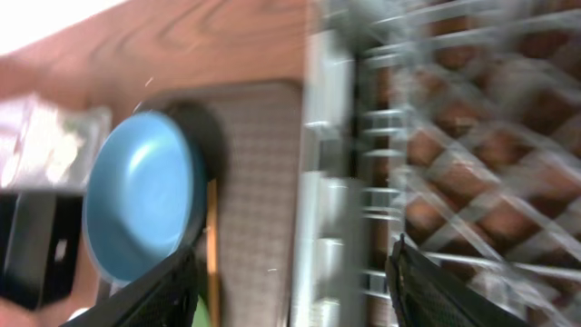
Prompt: Which of these two is further from the camera: the point at (241, 144), the dishwasher rack near (454, 108)?
Response: the point at (241, 144)

Prompt: Which of these two is further from the camera: the point at (580, 232), the point at (245, 161)?
Response: the point at (245, 161)

Prompt: Which of these two is further from the camera: the point at (123, 200), the point at (424, 80)?
Response: the point at (123, 200)

Prompt: Which of these two is further from the camera: the point at (241, 59), the point at (336, 152)?
Response: the point at (241, 59)

Prompt: Distance from the dishwasher rack near (454, 108) to the point at (424, 80)? Roughly is fine.
Response: 3 centimetres

